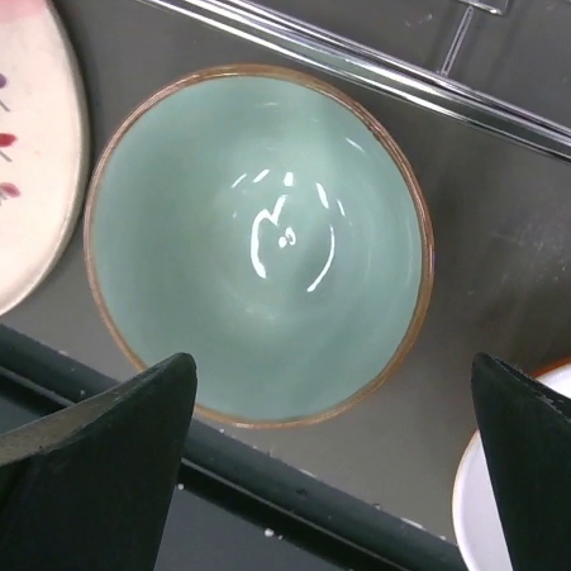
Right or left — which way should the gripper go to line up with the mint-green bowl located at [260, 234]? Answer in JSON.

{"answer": "left"}

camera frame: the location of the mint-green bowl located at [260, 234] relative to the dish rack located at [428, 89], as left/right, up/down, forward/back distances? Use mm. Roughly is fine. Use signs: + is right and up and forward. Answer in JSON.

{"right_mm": -68, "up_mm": -58, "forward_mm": 7}

